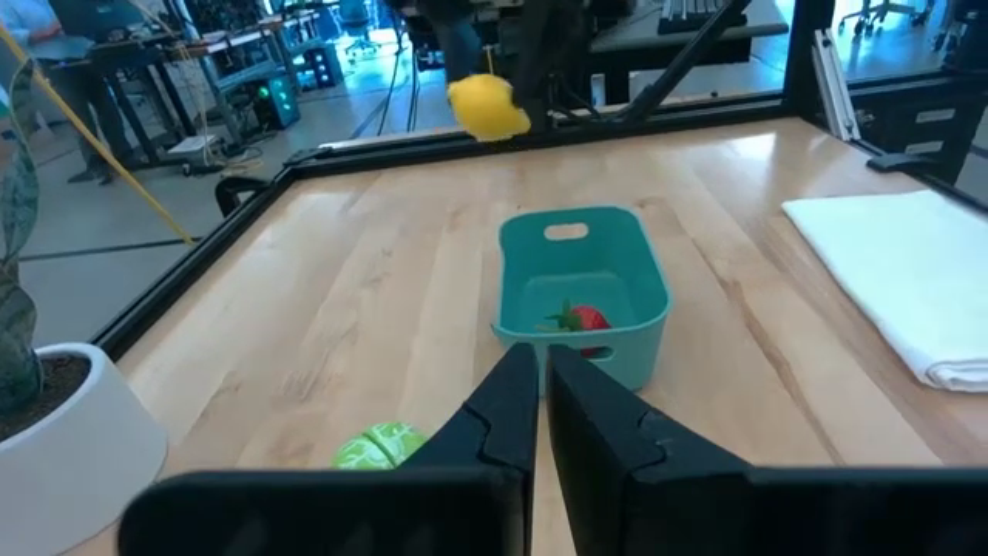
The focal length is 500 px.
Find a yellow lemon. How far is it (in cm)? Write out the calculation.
Pixel: (491, 118)
Edges: (476, 74), (500, 139)
Apparent size = √((500 - 476)² + (139 - 74)²) = 69 px
Real size ≈ 4.6 cm
Distance = focal length × real size / apparent size = 500 × 4.6 / 69 = 33.3 cm
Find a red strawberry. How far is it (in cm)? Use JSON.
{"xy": [581, 318], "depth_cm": 32.3}
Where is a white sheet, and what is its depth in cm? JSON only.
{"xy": [900, 244], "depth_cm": 37.8}
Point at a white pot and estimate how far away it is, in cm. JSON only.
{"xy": [81, 462], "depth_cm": 25.6}
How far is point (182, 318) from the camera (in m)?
0.453
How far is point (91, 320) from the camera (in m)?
2.248
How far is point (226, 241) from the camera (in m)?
0.578
